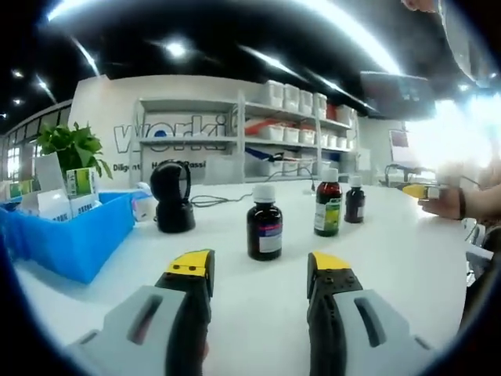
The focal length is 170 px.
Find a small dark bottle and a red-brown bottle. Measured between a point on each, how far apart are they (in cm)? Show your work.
Small dark bottle: at (264, 215), depth ≈ 20.0 cm
Red-brown bottle: at (329, 193), depth ≈ 24.9 cm
Difference across the image ≈ 11.2 cm
Depth difference = 24.9 - 20.0 = 4.9 cm
Distance = √(difference across the image² + depth difference²) = √(11.2² + 4.9²) = 12.2 cm
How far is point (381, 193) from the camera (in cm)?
67.0
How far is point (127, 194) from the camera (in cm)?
24.7
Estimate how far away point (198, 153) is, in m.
2.55
